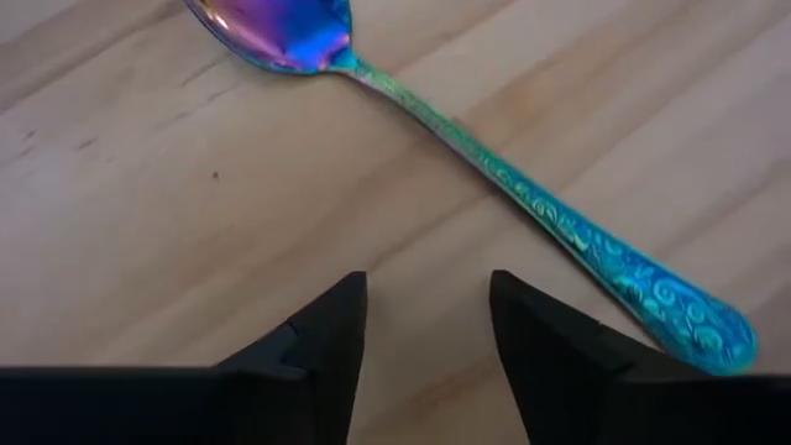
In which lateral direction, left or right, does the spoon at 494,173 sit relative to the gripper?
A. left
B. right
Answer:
B
